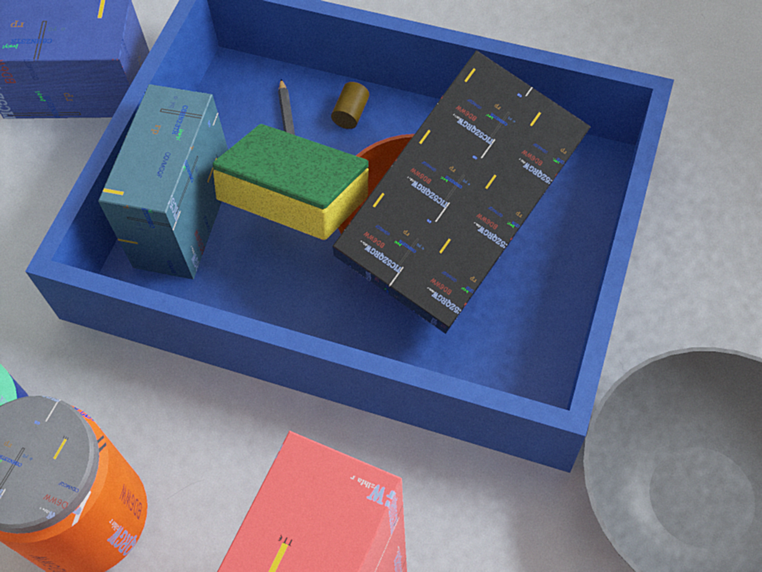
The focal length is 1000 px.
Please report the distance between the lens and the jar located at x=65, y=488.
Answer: Approx. 22.6 inches
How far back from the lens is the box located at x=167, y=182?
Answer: Approx. 27.6 inches
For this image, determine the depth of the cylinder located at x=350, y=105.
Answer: Approx. 32.4 inches
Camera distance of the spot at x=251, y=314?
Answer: Approx. 29.9 inches
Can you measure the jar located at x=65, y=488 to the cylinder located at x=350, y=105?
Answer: Approx. 15.6 inches
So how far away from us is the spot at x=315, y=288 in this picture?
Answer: Approx. 30.2 inches
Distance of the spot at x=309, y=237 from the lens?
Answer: Approx. 31.1 inches
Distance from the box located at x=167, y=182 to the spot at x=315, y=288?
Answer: Approx. 5.6 inches
